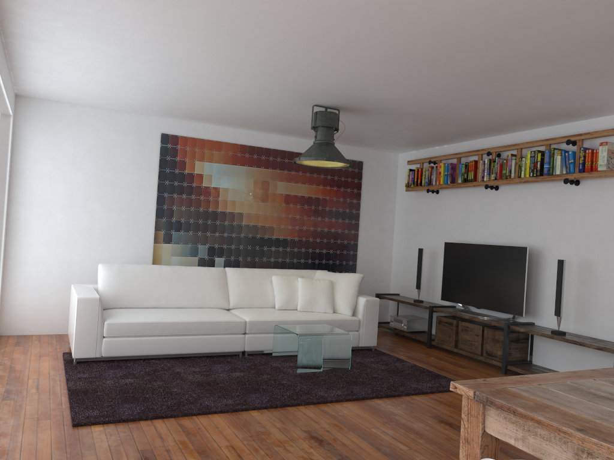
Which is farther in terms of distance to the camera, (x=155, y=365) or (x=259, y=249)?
(x=259, y=249)

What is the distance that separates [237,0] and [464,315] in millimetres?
4203

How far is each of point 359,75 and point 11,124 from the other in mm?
3597

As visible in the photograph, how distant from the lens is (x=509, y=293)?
547 cm

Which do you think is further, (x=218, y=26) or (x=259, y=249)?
(x=259, y=249)

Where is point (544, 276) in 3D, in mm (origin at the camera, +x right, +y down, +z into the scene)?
(2386, 466, 5335)

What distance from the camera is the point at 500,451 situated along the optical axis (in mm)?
3260

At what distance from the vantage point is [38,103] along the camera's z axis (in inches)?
221

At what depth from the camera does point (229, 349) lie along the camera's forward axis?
16.8 feet

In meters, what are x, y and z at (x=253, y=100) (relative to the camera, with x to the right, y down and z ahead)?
(-0.52, -1.25, 5.11)

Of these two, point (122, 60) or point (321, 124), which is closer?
point (122, 60)

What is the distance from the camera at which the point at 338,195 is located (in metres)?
7.25

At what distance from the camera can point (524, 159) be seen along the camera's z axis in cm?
545

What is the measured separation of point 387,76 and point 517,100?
4.09 ft

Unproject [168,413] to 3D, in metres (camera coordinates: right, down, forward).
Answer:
(-0.91, 1.20, 3.48)

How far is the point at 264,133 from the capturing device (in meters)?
6.76

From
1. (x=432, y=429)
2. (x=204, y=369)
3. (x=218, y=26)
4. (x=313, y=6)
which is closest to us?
(x=313, y=6)

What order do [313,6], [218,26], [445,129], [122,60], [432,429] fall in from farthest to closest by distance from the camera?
[445,129] → [122,60] → [432,429] → [218,26] → [313,6]

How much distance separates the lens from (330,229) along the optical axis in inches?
283

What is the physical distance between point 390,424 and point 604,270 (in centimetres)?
259

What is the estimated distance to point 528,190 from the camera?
5.58 metres

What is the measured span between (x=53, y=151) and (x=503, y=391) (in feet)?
17.4

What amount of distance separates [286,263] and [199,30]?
155 inches
